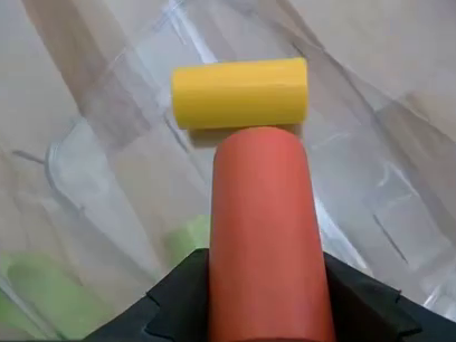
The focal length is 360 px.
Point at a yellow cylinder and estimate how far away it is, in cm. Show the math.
Pixel: (243, 94)
Edge pixels: (172, 98), (306, 90)
Size in pixels = √((306 − 172)² + (98 − 90)²) = 134 px
Real size ≈ 6.0 cm
Depth = focal length × real size / size in pixels = 360 × 6.0 / 134 = 16.1 cm
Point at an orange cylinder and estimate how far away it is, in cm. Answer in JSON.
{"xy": [271, 309], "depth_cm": 7.6}
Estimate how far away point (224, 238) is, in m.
0.090
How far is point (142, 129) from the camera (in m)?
0.199
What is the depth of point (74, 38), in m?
0.213
